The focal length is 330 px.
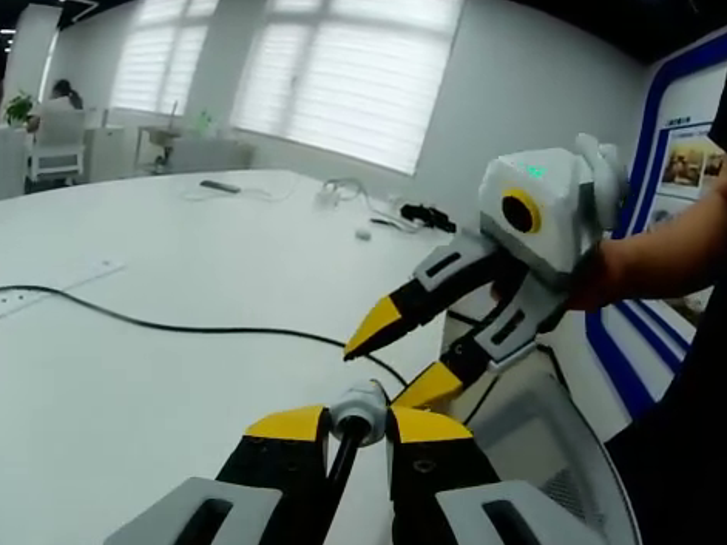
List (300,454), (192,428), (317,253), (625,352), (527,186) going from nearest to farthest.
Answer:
(300,454) < (527,186) < (192,428) < (317,253) < (625,352)

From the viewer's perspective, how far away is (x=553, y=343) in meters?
2.301

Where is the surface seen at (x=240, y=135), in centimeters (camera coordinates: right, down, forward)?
(-113.3, -125.9, 266.3)

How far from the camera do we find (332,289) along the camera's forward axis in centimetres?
69.5

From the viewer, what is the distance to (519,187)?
0.158m

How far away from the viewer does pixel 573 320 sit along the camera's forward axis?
2064 millimetres

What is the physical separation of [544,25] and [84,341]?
2969 mm

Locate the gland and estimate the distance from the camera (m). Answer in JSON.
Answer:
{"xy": [354, 414], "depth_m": 0.114}

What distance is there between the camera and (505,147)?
2.066 metres

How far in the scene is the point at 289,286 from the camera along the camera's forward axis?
2.125ft

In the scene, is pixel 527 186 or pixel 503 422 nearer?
pixel 527 186

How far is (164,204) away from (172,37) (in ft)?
11.257

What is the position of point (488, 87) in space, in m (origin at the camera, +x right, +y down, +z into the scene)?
(0.920, -1.336, 1.976)

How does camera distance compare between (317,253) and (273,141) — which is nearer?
(317,253)

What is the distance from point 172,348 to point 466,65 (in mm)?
2491

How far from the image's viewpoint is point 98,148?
2.261 metres

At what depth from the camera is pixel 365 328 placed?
0.709ft

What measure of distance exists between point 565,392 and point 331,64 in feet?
9.045
